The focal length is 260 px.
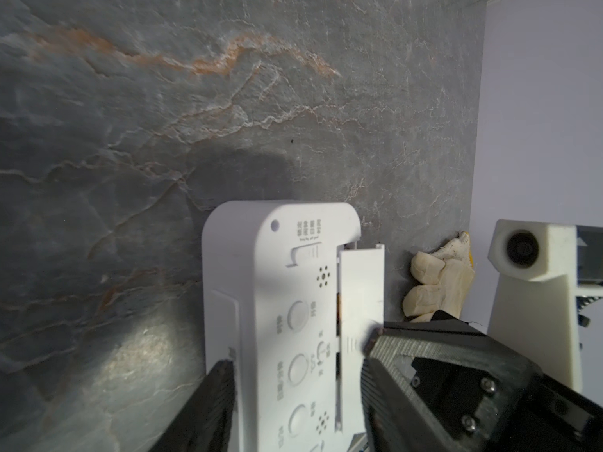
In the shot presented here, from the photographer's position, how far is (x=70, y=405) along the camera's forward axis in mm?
93

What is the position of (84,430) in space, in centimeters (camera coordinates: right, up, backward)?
(-8.2, -7.3, -9.7)

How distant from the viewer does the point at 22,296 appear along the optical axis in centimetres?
8.2

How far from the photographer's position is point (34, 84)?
0.081m

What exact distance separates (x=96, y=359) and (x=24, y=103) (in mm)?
87

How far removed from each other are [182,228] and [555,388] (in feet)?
0.592

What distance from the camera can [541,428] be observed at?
0.117 m

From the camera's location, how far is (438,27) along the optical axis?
357 mm

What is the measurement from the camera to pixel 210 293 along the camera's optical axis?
0.118 meters

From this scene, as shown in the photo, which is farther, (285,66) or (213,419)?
(285,66)

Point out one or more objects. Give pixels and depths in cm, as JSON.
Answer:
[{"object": "thin white cover strip", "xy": [360, 286], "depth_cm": 13.3}]

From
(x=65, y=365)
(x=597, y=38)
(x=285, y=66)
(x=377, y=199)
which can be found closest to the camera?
(x=65, y=365)

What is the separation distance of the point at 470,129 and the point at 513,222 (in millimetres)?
463

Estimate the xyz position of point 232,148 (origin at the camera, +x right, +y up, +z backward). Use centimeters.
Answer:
(-3.6, 3.8, -13.7)

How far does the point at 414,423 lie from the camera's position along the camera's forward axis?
2.57 inches

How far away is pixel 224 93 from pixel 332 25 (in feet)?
0.370

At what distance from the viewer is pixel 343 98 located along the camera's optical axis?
20.7 cm

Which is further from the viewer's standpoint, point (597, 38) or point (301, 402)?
point (597, 38)
